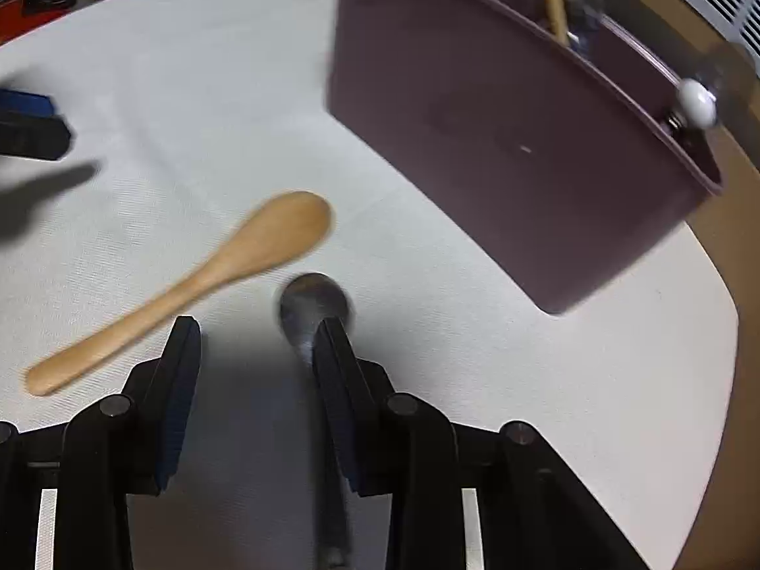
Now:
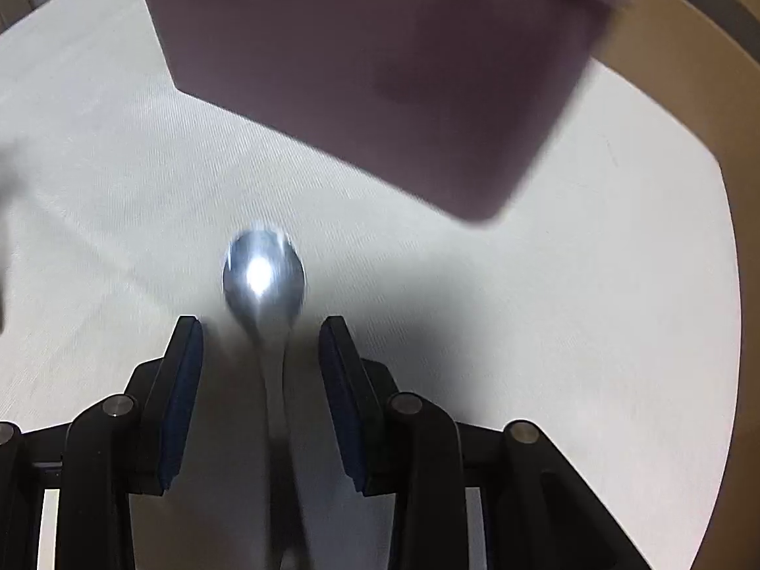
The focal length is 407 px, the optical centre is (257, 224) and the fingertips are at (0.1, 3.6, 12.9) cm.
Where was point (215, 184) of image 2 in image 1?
[353, 215]
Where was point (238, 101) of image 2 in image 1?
[387, 145]
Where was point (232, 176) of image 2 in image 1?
[368, 212]
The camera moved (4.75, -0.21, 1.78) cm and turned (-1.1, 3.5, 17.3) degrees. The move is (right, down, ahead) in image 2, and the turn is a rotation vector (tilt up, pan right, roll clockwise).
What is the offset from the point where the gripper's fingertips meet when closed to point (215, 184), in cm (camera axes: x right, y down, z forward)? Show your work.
In image 1: (353, 215)
Lens distortion: small
Without the rotation = (353, 215) rotated by (1.1, -3.5, -17.3) degrees = (319, 183)
Disparity in x = 319 − 215 = 104 px
Pixels from centre = 319 − 257 = 62 px
Depth = (focal length × move right − pixels from centre × move ahead) ÷ disparity = (407 × 4.75 − 62 × 1.78) ÷ 104 = (1933.25 − 110.36) ÷ 104 = 1822.89 ÷ 104 = 17.5 cm
Right of the camera = (x − centre x) × depth ÷ focal length = (215 − 257) × 17.5 ÷ 407 = -1.8 cm
Down from the camera = (y − centre y) × depth ÷ focal length = (184 − 224) × 17.5 ÷ 407 = -1.7 cm
Offset = (right, down, depth) − fingertips = (-1.8, -1.7, 17.5) − (0.1, 3.6, 12.9) = (-1.9, -5.3, 4.6) cm
Would closing now pinch that exact spot? no
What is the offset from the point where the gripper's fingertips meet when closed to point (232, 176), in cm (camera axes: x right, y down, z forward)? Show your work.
In image 1: (368, 212)
Lens distortion: small
Without the rotation = (368, 212) rotated by (1.1, -3.5, -17.3) degrees = (333, 176)
Disparity in x = 333 − 232 = 101 px
Pixels from centre = 333 − 257 = 76 px
Depth = (focal length × move right − pixels from centre × move ahead) ÷ disparity = (407 × 4.75 − 76 × 1.78) ÷ 101 = (1933.25 − 135.28) ÷ 101 = 1797.97 ÷ 101 = 17.8 cm
Right of the camera = (x − centre x) × depth ÷ focal length = (232 − 257) × 17.8 ÷ 407 = -1.1 cm
Down from the camera = (y − centre y) × depth ÷ focal length = (176 − 224) × 17.8 ÷ 407 = -2.1 cm
Offset = (right, down, depth) − fingertips = (-1.1, -2.1, 17.8) − (0.1, 3.6, 12.9) = (-1.2, -5.7, 4.9) cm
Would closing now pinch that exact spot? no
